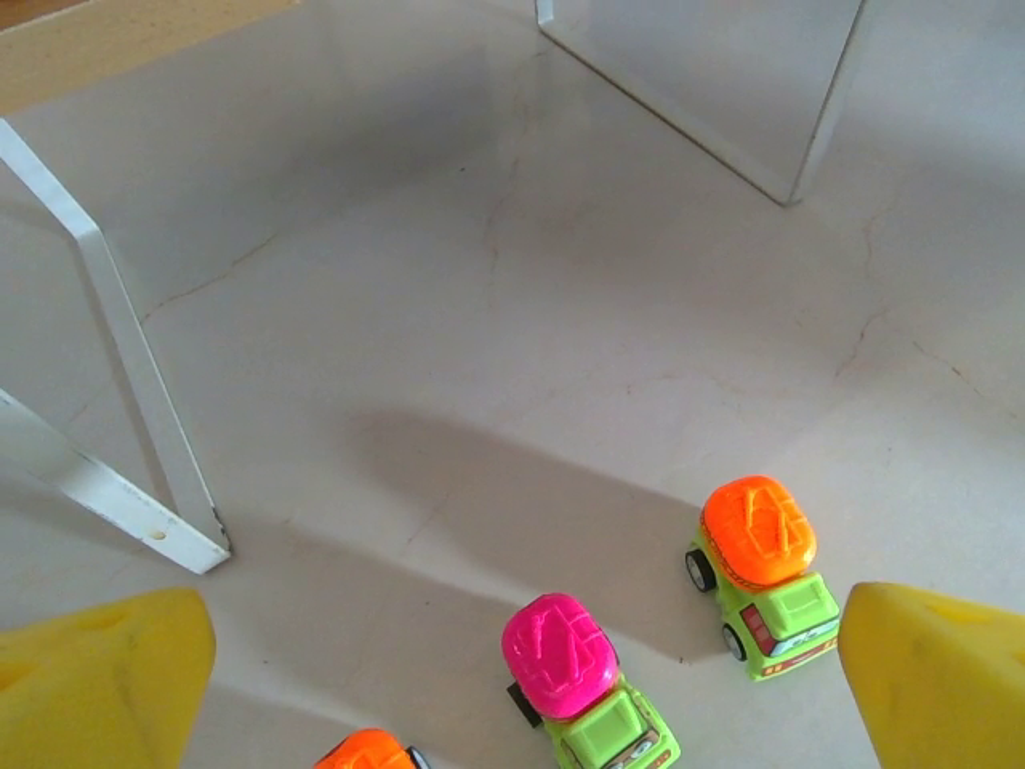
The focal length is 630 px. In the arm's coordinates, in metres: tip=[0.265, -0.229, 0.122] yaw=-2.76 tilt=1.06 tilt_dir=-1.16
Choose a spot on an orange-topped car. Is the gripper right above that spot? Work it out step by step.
Orange-topped car: pixel (753, 548)
Going straight down, the gripper lands at: (540, 700)
Gap right in the picture ≈ 0.057 m
Gap up in the picture ≈ 0.035 m
Picture right, in the arm's axes = (cos(yaw), sin(yaw)) = (cos(-2.76), sin(-2.76)) = (-0.928, -0.372)
Picture up, in the arm's axes = (-sin(yaw), cos(yaw)) = (0.372, -0.928)
Move = gap right × picture right + gap up × picture up = 0.057 × (-0.928, -0.372) + 0.035 × (0.372, -0.928) = (-0.040, -0.054) m
New position = tip + move = (0.265, -0.229) + (-0.040, -0.054) = (0.225, -0.283) m
Length of the move = √((-0.040)² + (-0.054)²) = 0.067 m
Lined up (within 0.02 m)? 0.067 ≥ 0.02, so no
